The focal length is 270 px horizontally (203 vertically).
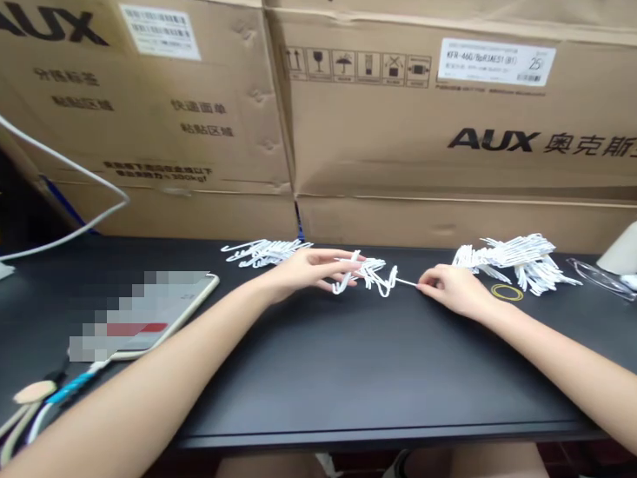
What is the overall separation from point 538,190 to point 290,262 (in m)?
0.436

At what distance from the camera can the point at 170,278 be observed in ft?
1.386

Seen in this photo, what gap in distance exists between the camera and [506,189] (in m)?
0.415

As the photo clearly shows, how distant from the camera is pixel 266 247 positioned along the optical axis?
0.488m

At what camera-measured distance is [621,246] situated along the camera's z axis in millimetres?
373

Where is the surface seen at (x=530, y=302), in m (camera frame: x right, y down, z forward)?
(0.339, 0.136, 0.360)

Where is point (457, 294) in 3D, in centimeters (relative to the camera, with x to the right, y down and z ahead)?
(16.9, 9.1, 30.2)

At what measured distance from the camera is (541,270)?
36.3 centimetres

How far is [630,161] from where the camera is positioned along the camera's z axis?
34.0 centimetres

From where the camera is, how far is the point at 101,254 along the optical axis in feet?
1.848

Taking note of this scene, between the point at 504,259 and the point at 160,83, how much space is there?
0.553 meters

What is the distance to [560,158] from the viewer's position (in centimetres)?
36.3

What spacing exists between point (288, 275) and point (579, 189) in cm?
51.1

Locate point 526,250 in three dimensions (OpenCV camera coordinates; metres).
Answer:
(0.325, 0.020, 0.364)

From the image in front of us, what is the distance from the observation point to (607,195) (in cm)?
38.1
